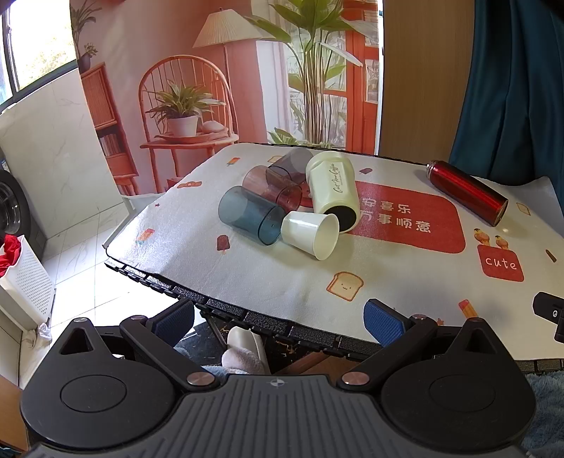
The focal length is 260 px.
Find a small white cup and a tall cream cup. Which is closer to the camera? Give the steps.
Small white cup: pixel (312, 234), depth: about 34.0 cm
Tall cream cup: pixel (333, 189), depth: about 38.5 cm
Compare the depths: 34.0 < 38.5
Closer to the camera: small white cup
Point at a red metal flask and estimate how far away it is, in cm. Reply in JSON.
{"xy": [467, 192], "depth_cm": 41.7}
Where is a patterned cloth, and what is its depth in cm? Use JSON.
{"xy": [388, 282], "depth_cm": 33.4}
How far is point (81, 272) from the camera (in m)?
1.092
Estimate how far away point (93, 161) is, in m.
1.330
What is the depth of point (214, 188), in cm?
55.5
